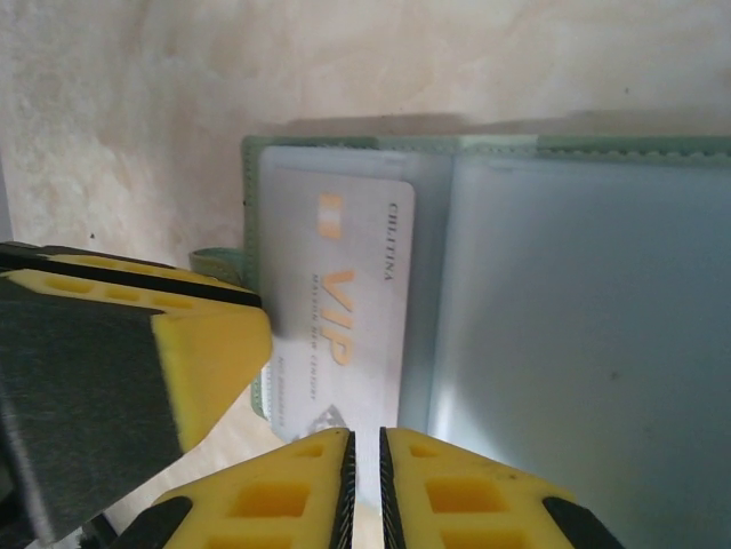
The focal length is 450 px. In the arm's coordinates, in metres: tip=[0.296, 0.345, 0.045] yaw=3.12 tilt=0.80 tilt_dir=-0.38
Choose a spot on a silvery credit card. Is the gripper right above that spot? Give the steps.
Silvery credit card: pixel (336, 231)
Spot straight below the gripper: (435, 409)
Offset right in the image ≈ -0.028 m
Offset up in the image ≈ 0.042 m
Image right, in the arm's axes = (cos(yaw), sin(yaw)) = (cos(3.12), sin(3.12)) = (-1.000, 0.022)
Image up, in the arm's axes = (-sin(yaw), cos(yaw)) = (-0.022, -1.000)
Move = offset right * image right + offset up * image up = -0.028 * (-1.000, 0.022) + 0.042 * (-0.022, -1.000) = (0.027, -0.043) m
New position = tip + move = (0.296, 0.345) + (0.027, -0.043) = (0.323, 0.302) m
Distance to move = sqrt(0.027^2 + (-0.043)^2) = 0.051 m
Lined up (within 0.02 m)? 0.051 >= 0.02, so no
